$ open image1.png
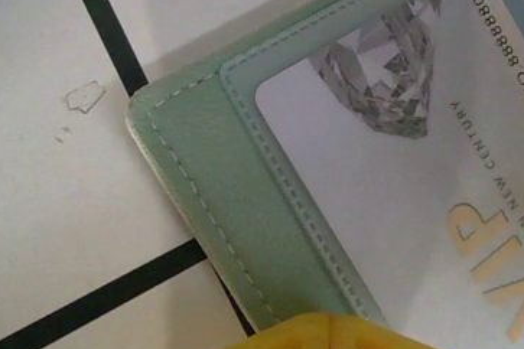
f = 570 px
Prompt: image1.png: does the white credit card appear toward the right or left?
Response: right

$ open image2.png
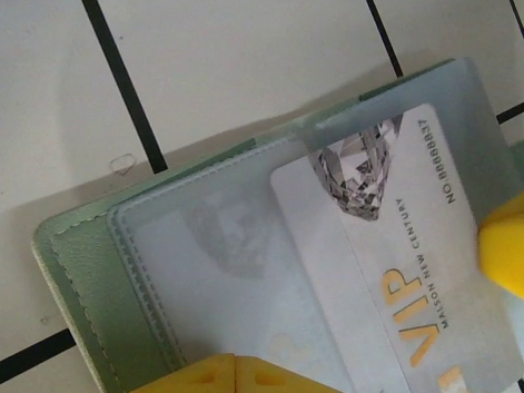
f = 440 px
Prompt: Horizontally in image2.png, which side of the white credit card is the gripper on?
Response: left

